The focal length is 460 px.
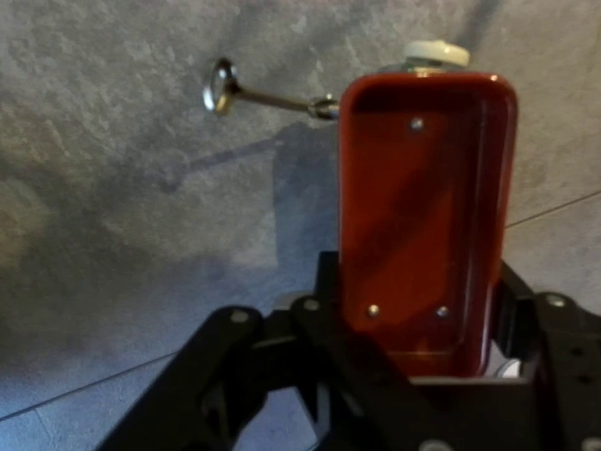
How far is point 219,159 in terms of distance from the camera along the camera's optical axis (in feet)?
0.598

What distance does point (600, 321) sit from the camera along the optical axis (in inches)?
4.71

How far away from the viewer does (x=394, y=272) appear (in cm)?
16.0

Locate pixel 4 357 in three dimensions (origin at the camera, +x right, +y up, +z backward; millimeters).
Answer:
(-131, -58, -209)

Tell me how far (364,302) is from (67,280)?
0.126 meters

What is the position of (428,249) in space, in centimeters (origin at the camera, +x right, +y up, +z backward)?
(4.4, -0.8, -15.7)

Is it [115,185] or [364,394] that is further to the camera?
[115,185]

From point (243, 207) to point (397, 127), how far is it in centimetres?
7.3

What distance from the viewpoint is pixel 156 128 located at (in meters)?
0.179

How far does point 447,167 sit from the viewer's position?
15.0cm

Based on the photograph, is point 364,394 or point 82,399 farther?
point 82,399

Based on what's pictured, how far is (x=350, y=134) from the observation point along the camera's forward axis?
0.464ft

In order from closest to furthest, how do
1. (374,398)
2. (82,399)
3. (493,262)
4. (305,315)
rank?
(374,398) → (305,315) → (493,262) → (82,399)

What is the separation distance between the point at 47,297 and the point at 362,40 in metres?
0.167

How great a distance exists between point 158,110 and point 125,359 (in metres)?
0.111

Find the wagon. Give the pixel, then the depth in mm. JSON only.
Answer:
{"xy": [419, 200], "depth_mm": 153}

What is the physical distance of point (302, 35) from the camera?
0.169 meters

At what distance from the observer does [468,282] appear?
159mm
